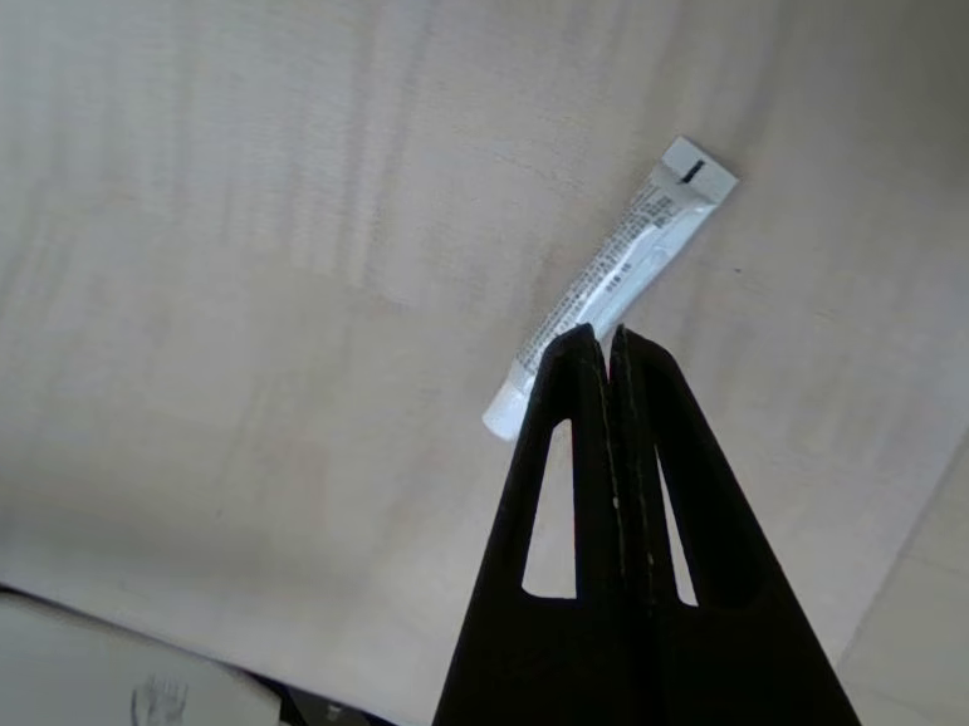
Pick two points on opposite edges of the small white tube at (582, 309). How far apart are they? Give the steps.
Actual size: about 7.9 cm
Opposite edges: (486, 425), (711, 156)
Size in the image = sqrt((711 - 486)^2 + (425 - 156)^2) = 351 px
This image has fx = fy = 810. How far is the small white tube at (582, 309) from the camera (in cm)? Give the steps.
Depth = focal length * actual size / size in the image = 810 * 7.9 / 351 = 18.2 cm
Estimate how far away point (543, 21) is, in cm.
16.7
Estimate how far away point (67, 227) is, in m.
0.19
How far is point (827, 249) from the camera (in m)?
0.17
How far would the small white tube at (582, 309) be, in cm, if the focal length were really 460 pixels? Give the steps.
Depth = focal length * actual size / size in the image = 460 * 7.9 / 351 = 10.4 cm
